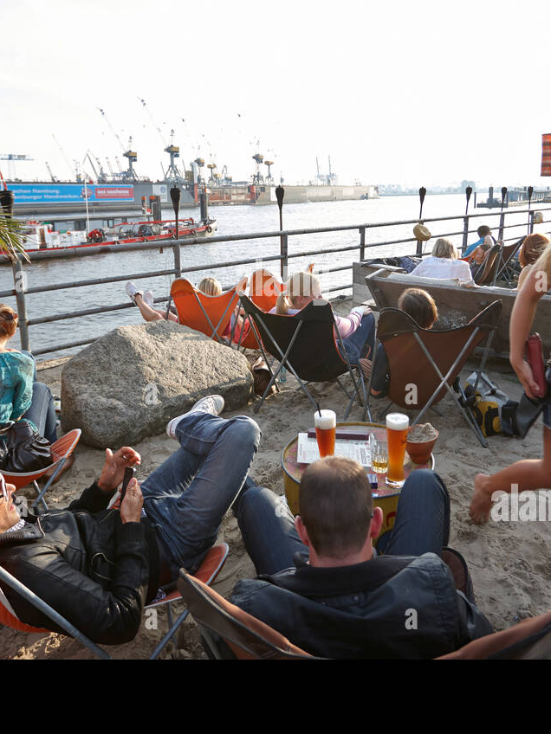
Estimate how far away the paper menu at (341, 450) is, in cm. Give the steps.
Edge pixels: (296, 448), (371, 451)
Physical size ≈ 33.3 cm
Size in the image = √((371 − 296)² + (451 − 448)²) = 75 px
Focal length ≈ 540 px
Distance = focal length × physical size ÷ size in the image = 540 × 33.3 ÷ 75 = 239.8 cm
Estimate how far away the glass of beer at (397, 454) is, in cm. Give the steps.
Edge pixels: (397, 412), (397, 487)
Physical size ≈ 29.8 cm
Size in the image = 487 − 412 = 75 px
Distance = focal length × physical size ÷ size in the image = 540 × 29.8 ÷ 75 = 214.6 cm
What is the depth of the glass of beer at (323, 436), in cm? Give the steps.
Edge pixels: (325, 409), (325, 457)
Physical size ≈ 19.7 cm
Size in the image = 457 − 409 = 48 px
Distance = focal length × physical size ÷ size in the image = 540 × 19.7 ÷ 48 = 221.6 cm
